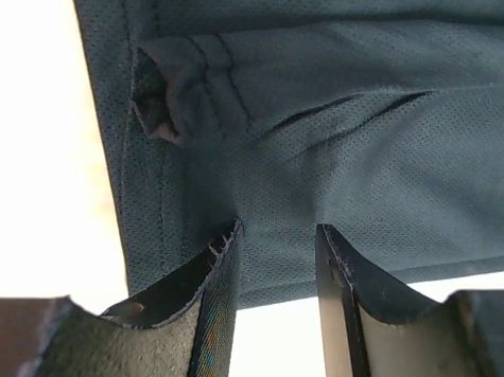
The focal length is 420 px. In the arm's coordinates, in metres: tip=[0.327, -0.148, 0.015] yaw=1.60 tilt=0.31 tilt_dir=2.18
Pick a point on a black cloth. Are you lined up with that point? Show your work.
Black cloth: at (456, 143)
Where the gripper would land: (280, 228)
Error right in the image: about 0.065 m
Error up in the image: about 0.025 m
Image right, in the arm's axes = (cos(yaw), sin(yaw)) = (cos(1.60), sin(1.60)) = (-0.029, 1.000)
Image up, in the arm's axes = (-sin(yaw), cos(yaw)) = (-1.000, -0.029)
Move = error right * image right + error up * image up = 0.065 * (-0.029, 1.000) + 0.025 * (-1.000, -0.029) = (-0.027, 0.064) m
New position = tip + move = (0.327, -0.148) + (-0.027, 0.064) = (0.300, -0.084) m
Distance to move = sqrt((-0.027)^2 + 0.064^2) = 0.069 m
Lined up (within 0.02 m)? 0.069 >= 0.02, so no
